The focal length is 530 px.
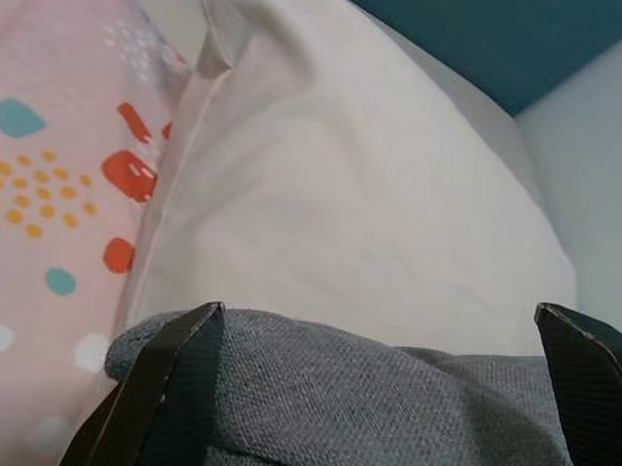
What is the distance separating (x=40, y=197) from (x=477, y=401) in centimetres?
28.3

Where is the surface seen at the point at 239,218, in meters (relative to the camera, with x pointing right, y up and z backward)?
(-0.032, 0.006, -0.243)

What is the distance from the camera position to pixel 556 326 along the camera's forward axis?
97mm

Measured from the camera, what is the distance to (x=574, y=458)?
87 mm

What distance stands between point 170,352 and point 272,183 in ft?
0.563

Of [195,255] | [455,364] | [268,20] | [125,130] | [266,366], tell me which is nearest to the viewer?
[266,366]

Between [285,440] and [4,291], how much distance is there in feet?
0.782

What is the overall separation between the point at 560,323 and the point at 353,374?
42 mm

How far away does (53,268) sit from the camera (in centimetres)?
29.3

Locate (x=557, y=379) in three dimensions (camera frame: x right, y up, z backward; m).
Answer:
(0.046, -0.027, -0.094)

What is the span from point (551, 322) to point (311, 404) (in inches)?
1.92

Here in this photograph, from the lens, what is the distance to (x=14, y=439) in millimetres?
252

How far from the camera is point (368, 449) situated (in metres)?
0.095

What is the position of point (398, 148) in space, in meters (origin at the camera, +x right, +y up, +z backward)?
(0.047, 0.045, -0.280)

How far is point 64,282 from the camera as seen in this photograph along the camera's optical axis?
11.52 inches

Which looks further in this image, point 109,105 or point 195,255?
point 109,105

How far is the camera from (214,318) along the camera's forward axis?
0.341ft

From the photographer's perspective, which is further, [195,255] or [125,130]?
[125,130]

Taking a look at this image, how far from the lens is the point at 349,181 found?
0.257m

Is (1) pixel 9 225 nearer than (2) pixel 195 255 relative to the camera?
No

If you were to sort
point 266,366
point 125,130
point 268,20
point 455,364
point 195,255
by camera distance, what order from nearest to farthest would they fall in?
point 266,366 < point 455,364 < point 195,255 < point 268,20 < point 125,130

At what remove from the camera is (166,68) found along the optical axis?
0.424 m

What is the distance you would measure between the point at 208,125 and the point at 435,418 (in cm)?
22.6
